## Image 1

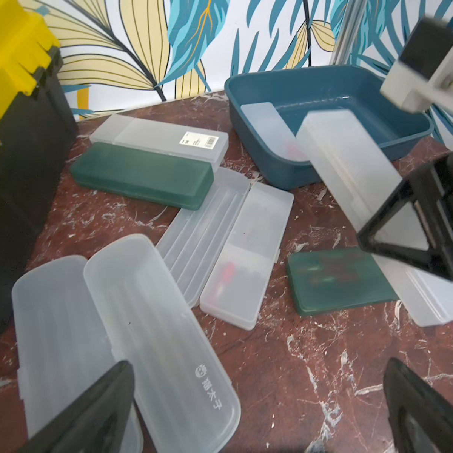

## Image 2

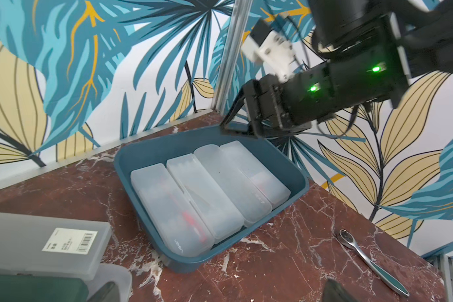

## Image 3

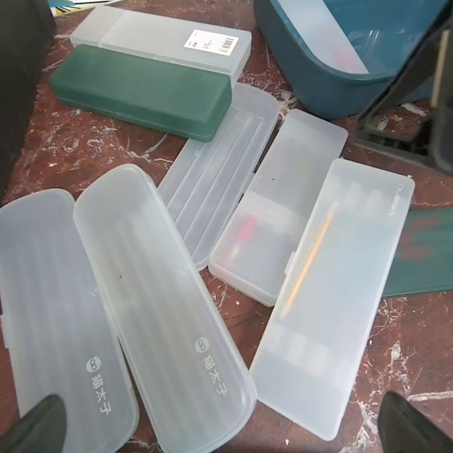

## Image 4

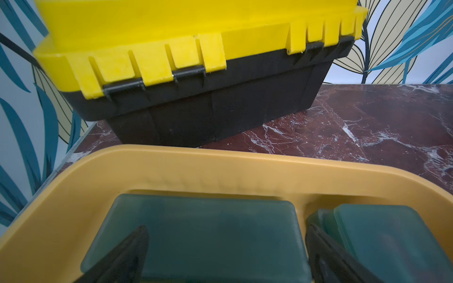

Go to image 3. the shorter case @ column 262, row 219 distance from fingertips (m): 0.211
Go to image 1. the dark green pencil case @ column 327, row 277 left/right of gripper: right
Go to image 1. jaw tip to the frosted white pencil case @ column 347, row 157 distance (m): 0.200
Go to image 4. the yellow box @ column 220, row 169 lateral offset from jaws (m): left: 0.006
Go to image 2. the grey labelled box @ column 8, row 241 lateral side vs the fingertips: left
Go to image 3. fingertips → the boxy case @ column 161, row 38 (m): 0.385
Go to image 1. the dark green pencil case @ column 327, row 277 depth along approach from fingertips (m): 0.195
